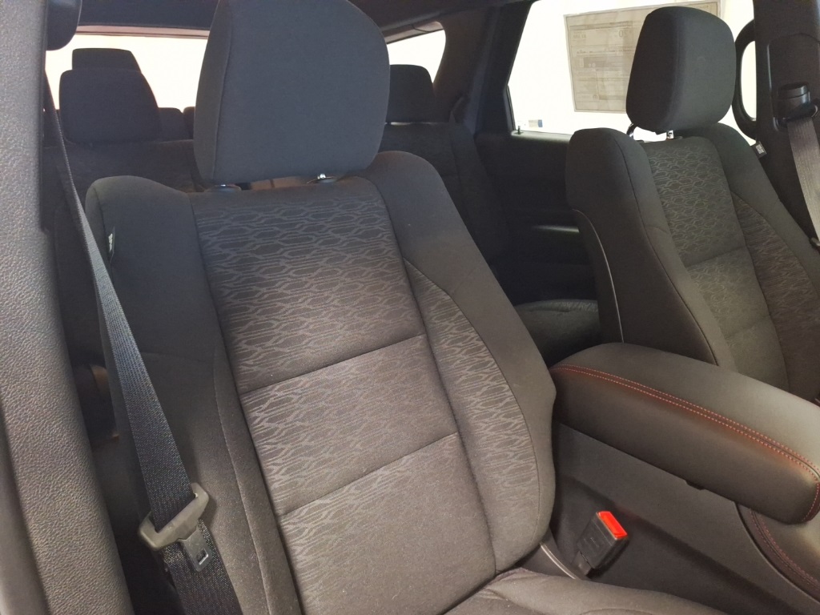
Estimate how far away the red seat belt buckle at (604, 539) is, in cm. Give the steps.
Opposite edges: (617, 519), (579, 573)
Real size ≈ 9.4 cm
Size in pixels = √((617 − 579)² + (573 − 519)²) = 66 px
Focal length ≈ 540 px
Depth = focal length × real size ÷ size in pixels = 540 × 9.4 ÷ 66 = 76.9 cm
